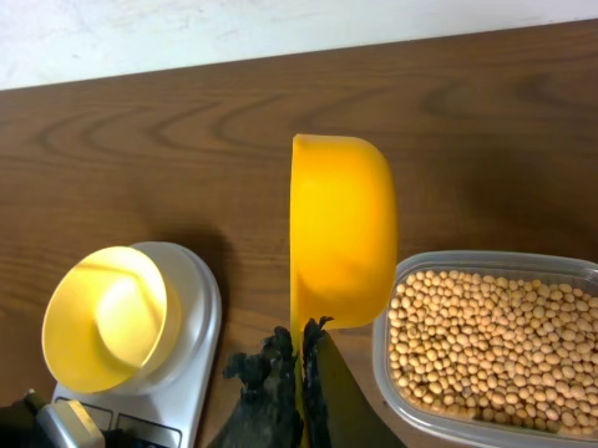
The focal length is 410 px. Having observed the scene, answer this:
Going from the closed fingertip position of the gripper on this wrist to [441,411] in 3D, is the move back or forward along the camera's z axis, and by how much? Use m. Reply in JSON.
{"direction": "forward", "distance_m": 0.162}

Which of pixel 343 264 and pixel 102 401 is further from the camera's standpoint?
pixel 102 401

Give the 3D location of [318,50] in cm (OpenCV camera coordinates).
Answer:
(2.3, -21.0, 48.8)

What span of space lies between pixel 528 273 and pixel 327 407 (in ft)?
0.85

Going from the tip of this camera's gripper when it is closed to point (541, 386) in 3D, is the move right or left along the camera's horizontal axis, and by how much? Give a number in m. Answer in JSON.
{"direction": "right", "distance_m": 0.156}

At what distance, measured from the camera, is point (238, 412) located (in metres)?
0.07

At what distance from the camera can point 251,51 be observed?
0.50 metres

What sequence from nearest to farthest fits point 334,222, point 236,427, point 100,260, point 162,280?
1. point 236,427
2. point 334,222
3. point 162,280
4. point 100,260

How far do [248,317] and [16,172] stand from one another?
42.0 cm

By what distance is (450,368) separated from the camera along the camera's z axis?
272 mm

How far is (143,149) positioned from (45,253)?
172mm

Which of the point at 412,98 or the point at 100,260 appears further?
the point at 412,98

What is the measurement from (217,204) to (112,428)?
0.23 meters

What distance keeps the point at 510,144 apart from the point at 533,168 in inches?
1.24

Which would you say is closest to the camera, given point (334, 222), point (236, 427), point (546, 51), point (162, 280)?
point (236, 427)

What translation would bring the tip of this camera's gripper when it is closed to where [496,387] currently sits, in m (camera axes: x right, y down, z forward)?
(0.131, 0.072, 0.169)

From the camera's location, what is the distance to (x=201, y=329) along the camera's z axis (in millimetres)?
351

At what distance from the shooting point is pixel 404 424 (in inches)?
12.25

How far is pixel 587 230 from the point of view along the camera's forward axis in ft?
1.11

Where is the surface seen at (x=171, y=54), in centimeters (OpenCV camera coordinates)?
(-16.7, -22.2, 51.9)

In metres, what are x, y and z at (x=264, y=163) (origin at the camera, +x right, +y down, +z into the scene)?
(-0.038, -0.066, 0.442)

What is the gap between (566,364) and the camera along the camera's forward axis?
259 millimetres

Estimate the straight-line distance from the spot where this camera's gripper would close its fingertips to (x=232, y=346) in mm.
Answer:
293

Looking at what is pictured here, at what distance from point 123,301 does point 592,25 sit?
1.772ft

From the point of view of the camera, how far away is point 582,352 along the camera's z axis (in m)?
0.26

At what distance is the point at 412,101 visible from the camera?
0.43 m

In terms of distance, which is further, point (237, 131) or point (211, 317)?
point (237, 131)
